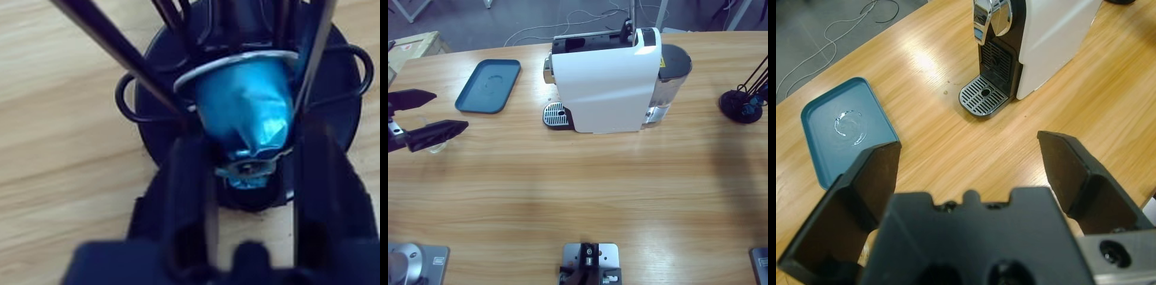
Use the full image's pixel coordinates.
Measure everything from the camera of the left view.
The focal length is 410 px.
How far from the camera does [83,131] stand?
0.715 feet

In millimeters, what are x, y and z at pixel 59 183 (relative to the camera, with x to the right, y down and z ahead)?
(-65, 21, 216)

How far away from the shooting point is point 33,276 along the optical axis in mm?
212

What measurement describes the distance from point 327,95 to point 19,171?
0.159 metres

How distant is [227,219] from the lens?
0.646 ft

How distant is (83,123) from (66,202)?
0.041m

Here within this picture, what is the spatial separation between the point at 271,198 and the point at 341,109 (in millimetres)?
54

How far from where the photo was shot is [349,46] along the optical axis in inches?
6.76

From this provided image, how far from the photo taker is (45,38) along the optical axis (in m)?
0.230

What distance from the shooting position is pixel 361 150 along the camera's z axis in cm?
18.9

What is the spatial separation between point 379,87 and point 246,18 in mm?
74

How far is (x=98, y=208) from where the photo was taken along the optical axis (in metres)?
0.211

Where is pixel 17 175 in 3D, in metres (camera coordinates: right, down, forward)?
(-0.087, 0.017, 0.221)

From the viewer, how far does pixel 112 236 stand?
20.7 cm

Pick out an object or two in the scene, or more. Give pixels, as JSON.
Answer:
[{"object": "black wire capsule holder", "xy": [223, 12]}, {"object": "blue capsule", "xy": [241, 106]}]
